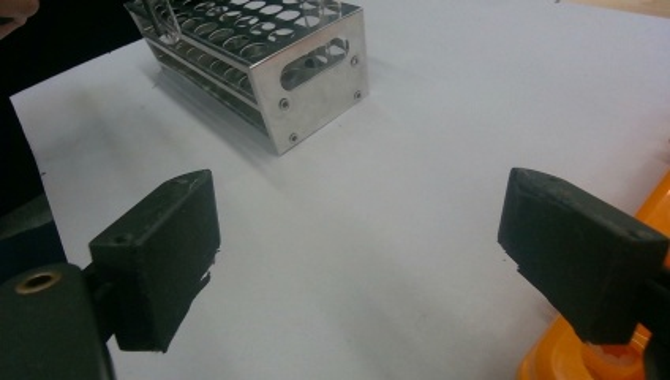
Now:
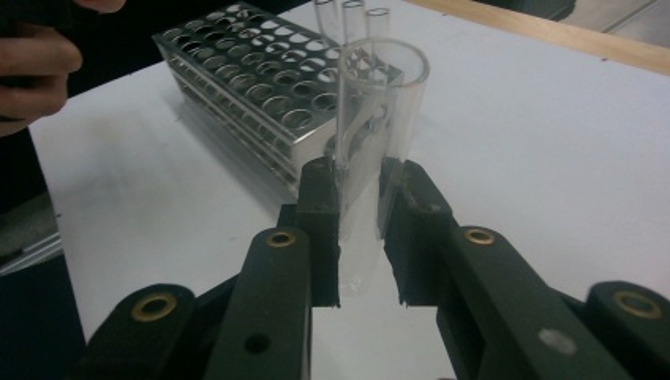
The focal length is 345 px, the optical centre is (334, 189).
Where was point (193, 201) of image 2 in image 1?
[169, 150]
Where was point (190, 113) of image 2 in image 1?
[167, 79]
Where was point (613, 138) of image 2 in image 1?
[560, 65]
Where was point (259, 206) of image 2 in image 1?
[230, 148]
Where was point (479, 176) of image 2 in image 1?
[434, 106]
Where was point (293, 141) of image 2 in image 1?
[248, 67]
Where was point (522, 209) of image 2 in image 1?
[472, 129]
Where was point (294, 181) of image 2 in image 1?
[257, 115]
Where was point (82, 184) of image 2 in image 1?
[65, 145]
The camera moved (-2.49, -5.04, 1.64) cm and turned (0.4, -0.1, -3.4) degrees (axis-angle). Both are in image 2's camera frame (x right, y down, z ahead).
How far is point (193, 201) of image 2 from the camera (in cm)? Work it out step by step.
Match in image 1: (169, 150)
Lens distortion: small
With the camera's turn undone = (169, 150) rotated by (-0.4, 0.1, 3.4) degrees = (172, 143)
Disparity in y = 143 − 201 = -58 px
Pixels from centre = 143 − 189 = -46 px
Depth = (focal length × move down − pixels from centre × move ahead) ÷ disparity = (345 × (-5.04) − (-46) × 1.64) ÷ (-58) = (-1738.8 − (-75.44)) ÷ (-58) = -1663.36 ÷ (-58) = 28.7 cm
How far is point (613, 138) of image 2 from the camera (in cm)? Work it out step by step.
Match in image 1: (560, 65)
Lens distortion: small
With the camera's turn undone = (560, 65) rotated by (-0.4, 0.1, 3.4) degrees = (567, 81)
Disparity in y = 81 − 138 = -57 px
Pixels from centre = 81 − 189 = -108 px
Depth = (focal length × move down − pixels from centre × move ahead) ÷ disparity = (345 × (-5.04) − (-108) × 1.64) ÷ (-57) = (-1738.8 − (-177.12)) ÷ (-57) = -1561.68 ÷ (-57) = 27.4 cm
